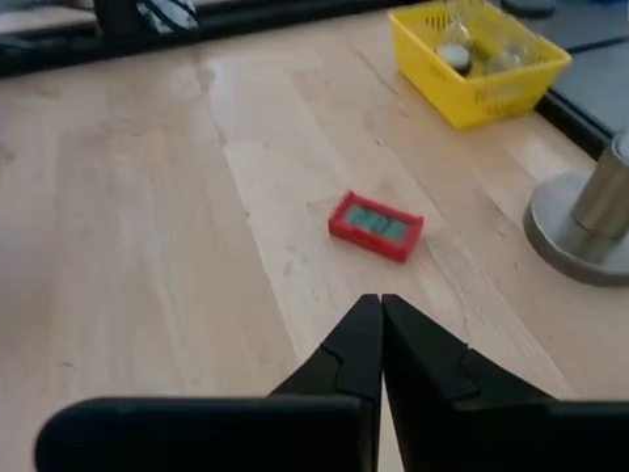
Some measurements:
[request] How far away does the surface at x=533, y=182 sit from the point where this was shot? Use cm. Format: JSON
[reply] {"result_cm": 34.9}
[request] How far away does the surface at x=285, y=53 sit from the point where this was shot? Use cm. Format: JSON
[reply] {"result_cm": 50.4}
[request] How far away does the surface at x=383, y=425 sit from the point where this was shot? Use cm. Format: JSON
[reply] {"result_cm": 23.1}
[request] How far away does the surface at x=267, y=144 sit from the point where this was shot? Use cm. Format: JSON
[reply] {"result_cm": 39.4}
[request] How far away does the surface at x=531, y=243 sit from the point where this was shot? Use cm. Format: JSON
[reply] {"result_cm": 30.6}
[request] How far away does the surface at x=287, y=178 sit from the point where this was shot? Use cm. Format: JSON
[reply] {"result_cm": 36.3}
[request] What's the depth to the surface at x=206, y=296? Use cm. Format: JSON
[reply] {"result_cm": 29.1}
